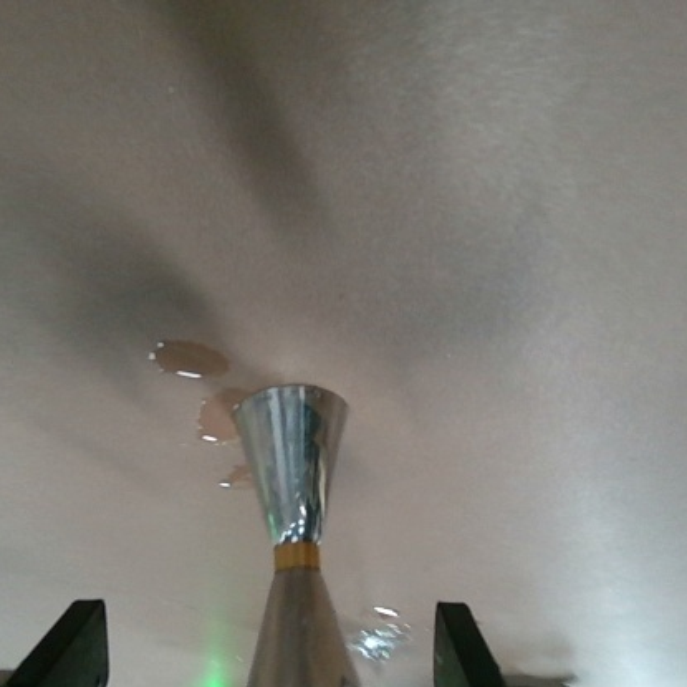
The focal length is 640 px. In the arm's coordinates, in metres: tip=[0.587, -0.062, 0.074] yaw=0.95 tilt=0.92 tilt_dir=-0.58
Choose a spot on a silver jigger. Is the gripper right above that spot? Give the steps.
Silver jigger: pixel (295, 528)
Spot straight below the gripper: (269, 647)
Gap right in the image ~ 0.008 m
Gap up in the image ~ -0.021 m (as if seen from straight overhead; perspective puts the point's pixel above the landing spot)
Image right, in the arm's axes = (cos(yaw), sin(yaw)) = (cos(0.95), sin(0.95)) = (0.582, 0.813)
Image up, in the arm's axes = (-sin(yaw), cos(yaw)) = (-0.813, 0.582)
Move = gap right * image right + gap up * image up = 0.008 * (0.582, 0.813) + (-0.021) * (-0.813, 0.582) = (0.022, -0.006) m
New position = tip + move = (0.587, -0.062) + (0.022, -0.006) = (0.609, -0.068) m
Length of the move = sqrt(0.022**2 + (-0.006)**2) = 0.023 m
Lined up (within 0.02 m)? 0.023 >= 0.02, so no
